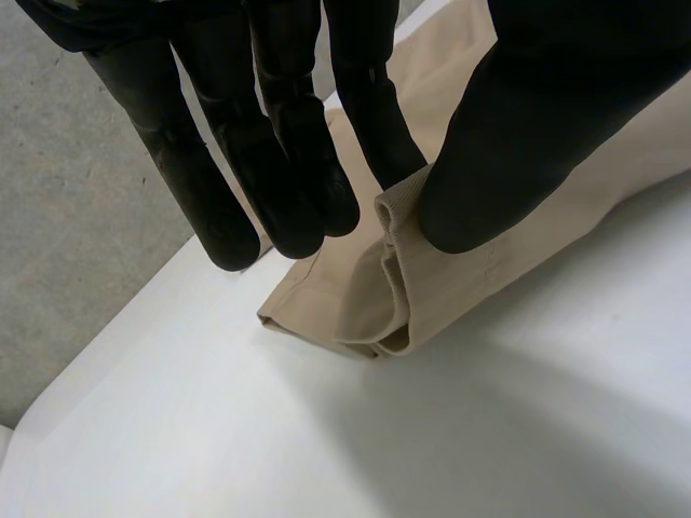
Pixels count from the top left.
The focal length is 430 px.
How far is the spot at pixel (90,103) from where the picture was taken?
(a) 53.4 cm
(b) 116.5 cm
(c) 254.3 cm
a
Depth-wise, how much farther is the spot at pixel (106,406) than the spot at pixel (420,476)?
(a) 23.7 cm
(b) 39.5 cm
a
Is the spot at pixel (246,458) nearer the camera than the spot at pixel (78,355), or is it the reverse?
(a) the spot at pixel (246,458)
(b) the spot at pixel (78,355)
a
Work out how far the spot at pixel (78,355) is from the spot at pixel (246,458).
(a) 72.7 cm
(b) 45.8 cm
b
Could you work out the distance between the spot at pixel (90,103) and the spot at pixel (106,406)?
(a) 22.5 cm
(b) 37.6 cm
b
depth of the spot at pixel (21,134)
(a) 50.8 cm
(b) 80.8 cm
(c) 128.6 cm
a
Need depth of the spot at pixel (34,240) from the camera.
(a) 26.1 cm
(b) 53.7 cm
b
